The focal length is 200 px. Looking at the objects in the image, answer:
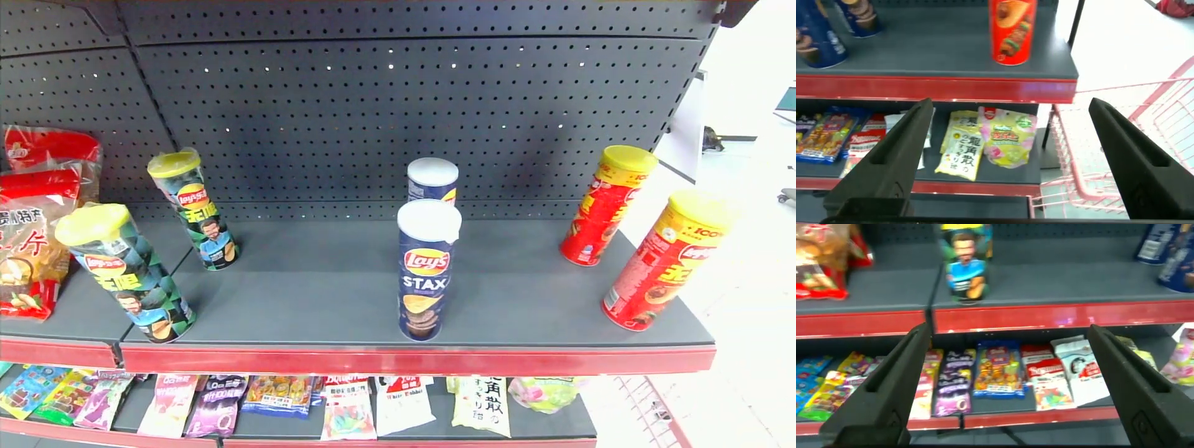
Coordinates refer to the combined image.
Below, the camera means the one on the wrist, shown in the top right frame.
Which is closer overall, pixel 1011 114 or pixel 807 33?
pixel 807 33

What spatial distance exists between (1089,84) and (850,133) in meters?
1.823

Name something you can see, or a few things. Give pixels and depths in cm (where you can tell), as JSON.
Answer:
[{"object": "pink wire cart", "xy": [1151, 101]}, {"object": "red can", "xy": [1012, 31], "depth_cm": 29.5}]

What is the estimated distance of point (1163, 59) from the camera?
7.044ft

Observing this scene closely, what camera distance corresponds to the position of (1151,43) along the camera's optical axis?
2.339 meters

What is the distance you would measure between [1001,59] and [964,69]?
0.063 metres

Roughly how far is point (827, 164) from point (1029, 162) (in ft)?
2.192

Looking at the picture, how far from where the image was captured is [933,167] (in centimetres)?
66.7

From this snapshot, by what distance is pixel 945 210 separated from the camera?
95.0 cm

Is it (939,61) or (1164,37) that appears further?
(1164,37)

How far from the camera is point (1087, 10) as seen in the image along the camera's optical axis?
2789mm

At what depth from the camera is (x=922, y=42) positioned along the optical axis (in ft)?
1.319

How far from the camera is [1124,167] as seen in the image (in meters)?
0.096

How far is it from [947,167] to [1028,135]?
278 mm

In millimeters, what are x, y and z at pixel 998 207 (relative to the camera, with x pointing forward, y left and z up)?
(957, -22, -438)

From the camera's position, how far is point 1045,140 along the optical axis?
1.266 meters

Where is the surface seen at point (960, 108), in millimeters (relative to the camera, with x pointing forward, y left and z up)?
(809, 134, 15)

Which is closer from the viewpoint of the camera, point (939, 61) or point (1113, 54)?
point (939, 61)
